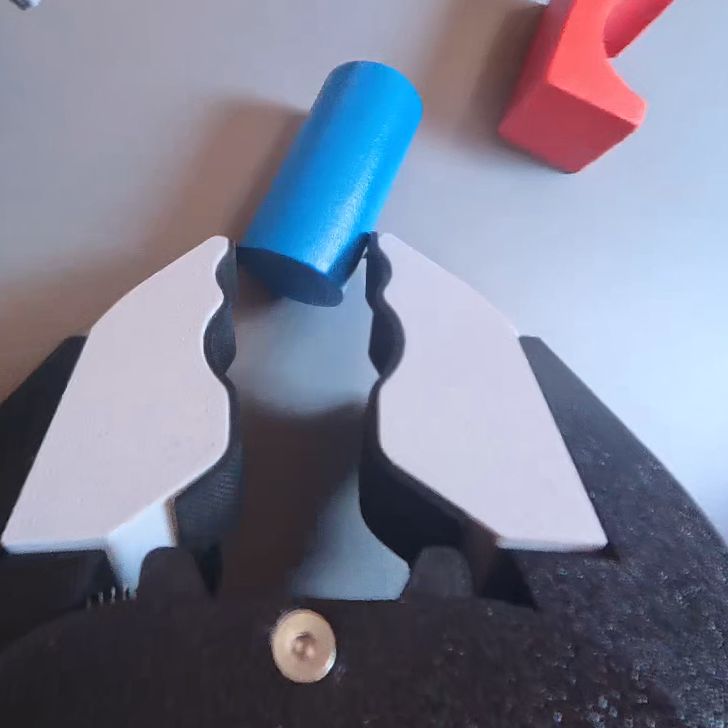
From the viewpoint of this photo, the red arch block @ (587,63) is 142 millimetres away.
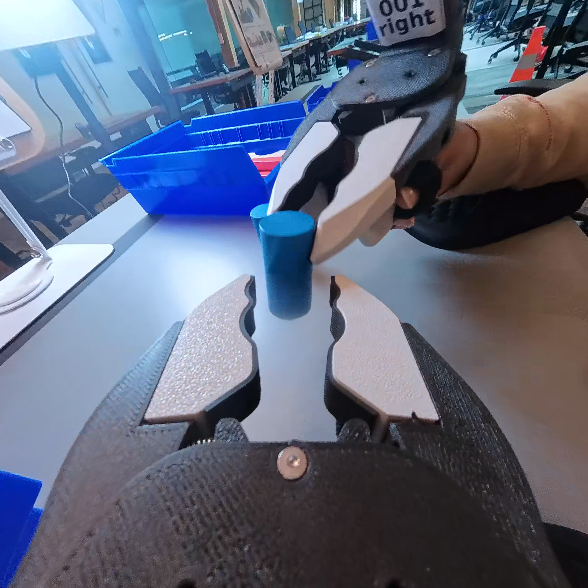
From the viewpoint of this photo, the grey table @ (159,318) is 268 millimetres away.
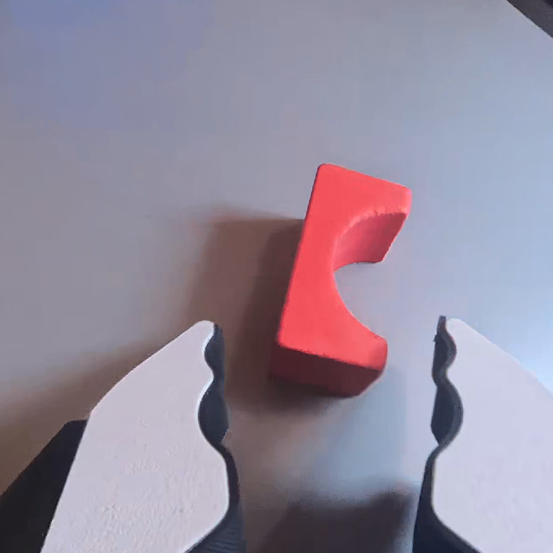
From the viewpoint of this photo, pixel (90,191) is 173 millimetres away.
